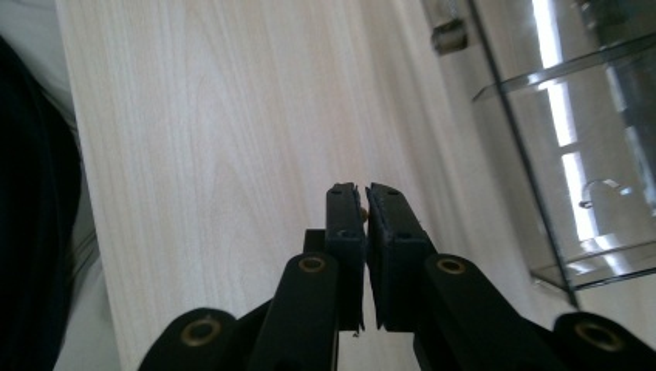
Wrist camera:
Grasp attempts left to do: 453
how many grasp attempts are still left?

There are 453 grasp attempts left.

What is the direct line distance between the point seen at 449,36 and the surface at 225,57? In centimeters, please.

The distance separating the point seen at 449,36 and the surface at 225,57 is roughly 10.9 cm.

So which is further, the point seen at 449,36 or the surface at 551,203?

Out of the point seen at 449,36 and the surface at 551,203, the one further from the camera is the surface at 551,203.

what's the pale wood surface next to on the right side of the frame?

A clear glass-like structure with shelf-like panels.

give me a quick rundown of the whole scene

A black two-jaw gripper reaches in from the bottom over a pale wood-grain surface. A clear glass-like structure with shelf-like panels and bright reflections is on the right. Dark and whitish fabric-like material shows along the left edge.

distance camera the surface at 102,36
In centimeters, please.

Measured from the camera, the surface at 102,36 is 17.3 cm away.

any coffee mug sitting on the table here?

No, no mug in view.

